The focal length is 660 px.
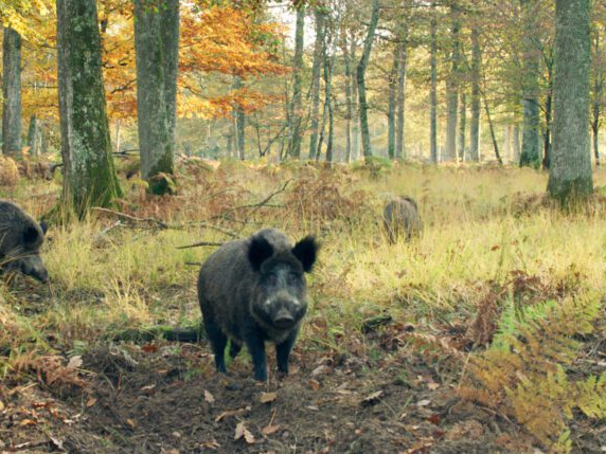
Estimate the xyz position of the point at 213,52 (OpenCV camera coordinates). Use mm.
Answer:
(-2720, -5303, 19956)

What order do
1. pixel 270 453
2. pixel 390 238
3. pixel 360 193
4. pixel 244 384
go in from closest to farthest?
1. pixel 270 453
2. pixel 244 384
3. pixel 390 238
4. pixel 360 193

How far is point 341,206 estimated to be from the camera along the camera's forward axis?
10.1 meters

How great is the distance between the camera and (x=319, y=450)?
3.62 meters

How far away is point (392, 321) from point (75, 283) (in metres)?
3.27

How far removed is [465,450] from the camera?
3.51 m

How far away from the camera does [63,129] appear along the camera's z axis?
11.9 metres

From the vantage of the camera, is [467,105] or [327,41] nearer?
[327,41]

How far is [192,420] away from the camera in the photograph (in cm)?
397

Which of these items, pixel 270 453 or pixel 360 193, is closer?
pixel 270 453

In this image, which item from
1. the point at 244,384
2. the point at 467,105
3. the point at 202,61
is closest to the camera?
the point at 244,384

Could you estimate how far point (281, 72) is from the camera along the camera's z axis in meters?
22.5

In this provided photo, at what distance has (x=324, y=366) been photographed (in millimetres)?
4857

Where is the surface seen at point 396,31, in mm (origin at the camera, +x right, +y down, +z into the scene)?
(3227, -6872, 23900)

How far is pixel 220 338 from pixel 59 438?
1.41 metres

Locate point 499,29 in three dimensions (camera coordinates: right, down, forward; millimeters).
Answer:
(6147, -6280, 22028)

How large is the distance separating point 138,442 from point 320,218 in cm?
618

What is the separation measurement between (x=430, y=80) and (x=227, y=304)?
27536 millimetres

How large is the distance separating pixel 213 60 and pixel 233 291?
660 inches

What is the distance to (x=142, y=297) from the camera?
6.35 metres

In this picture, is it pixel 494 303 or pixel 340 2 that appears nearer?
pixel 494 303

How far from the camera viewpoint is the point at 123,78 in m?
20.3

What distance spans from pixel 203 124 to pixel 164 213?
4413 cm
